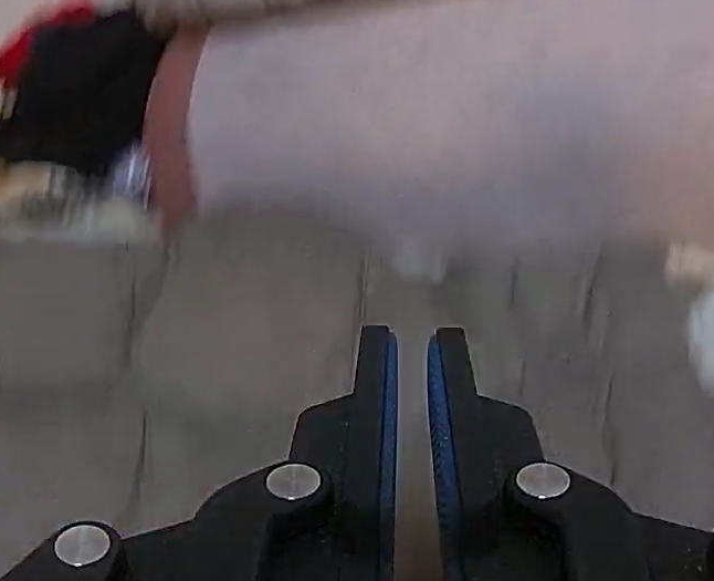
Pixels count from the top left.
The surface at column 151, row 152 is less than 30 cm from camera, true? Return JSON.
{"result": false}
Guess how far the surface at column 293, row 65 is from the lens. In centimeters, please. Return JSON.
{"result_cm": 55.3}
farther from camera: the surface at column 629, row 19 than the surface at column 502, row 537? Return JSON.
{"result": true}
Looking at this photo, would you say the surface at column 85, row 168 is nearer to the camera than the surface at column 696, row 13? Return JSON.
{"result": false}
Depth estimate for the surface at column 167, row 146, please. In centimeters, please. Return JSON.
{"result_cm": 63.5}
